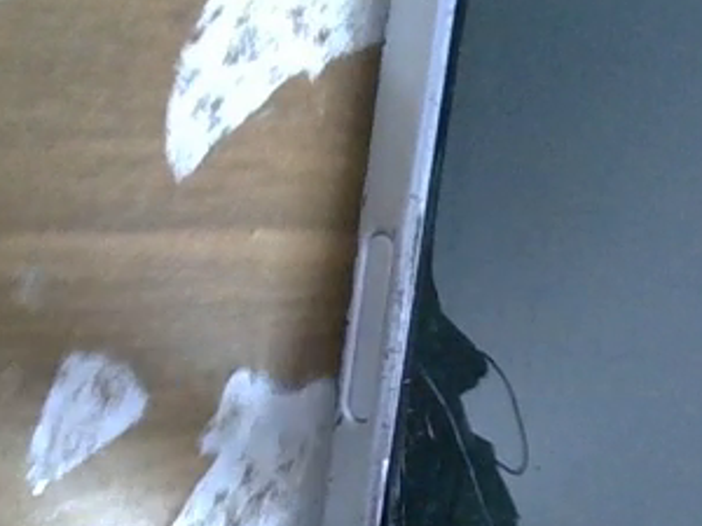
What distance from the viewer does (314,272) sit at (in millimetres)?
83

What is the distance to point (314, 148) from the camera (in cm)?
8.0

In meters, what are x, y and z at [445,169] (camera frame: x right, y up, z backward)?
(0.009, 0.008, -0.084)

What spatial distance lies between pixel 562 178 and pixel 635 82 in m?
0.014

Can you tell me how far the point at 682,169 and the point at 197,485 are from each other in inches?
2.54

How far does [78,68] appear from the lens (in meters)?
0.067

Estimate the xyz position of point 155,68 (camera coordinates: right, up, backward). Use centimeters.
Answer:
(-1.4, 1.4, -7.0)

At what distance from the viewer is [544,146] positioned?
9.1 cm

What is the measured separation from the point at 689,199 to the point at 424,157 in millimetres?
41

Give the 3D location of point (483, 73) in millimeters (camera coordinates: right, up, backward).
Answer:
(12, 17, -84)

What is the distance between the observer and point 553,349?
0.098 metres

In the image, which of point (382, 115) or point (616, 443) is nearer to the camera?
point (382, 115)

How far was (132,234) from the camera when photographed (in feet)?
0.235

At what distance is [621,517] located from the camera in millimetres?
111

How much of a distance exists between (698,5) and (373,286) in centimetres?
4.8

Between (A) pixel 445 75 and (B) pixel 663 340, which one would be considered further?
(B) pixel 663 340

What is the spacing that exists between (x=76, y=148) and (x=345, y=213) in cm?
2.5

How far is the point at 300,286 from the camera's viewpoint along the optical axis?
0.270 ft

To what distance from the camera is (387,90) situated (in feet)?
0.271

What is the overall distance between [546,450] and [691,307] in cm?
2.8

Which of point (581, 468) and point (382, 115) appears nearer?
point (382, 115)
